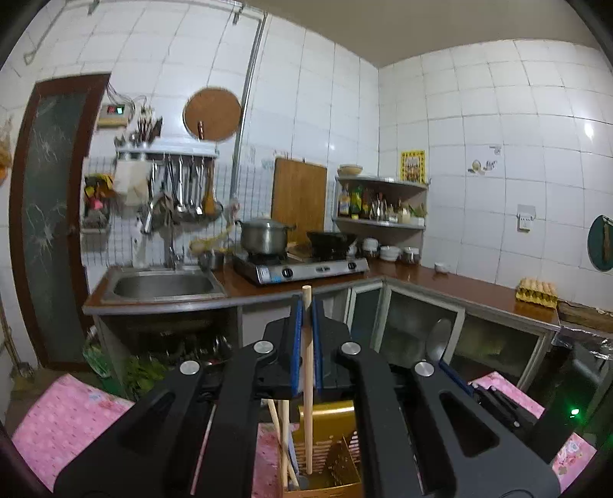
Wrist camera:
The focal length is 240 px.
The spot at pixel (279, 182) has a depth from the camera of 151.1 centimeters.
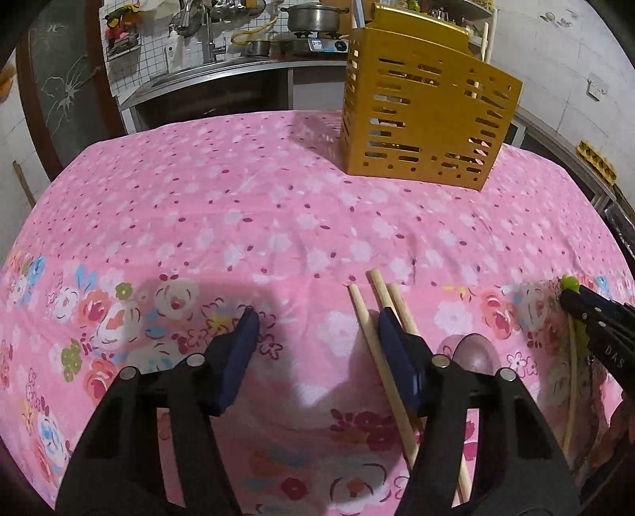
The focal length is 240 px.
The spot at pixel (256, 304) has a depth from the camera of 12.7 centimeters.
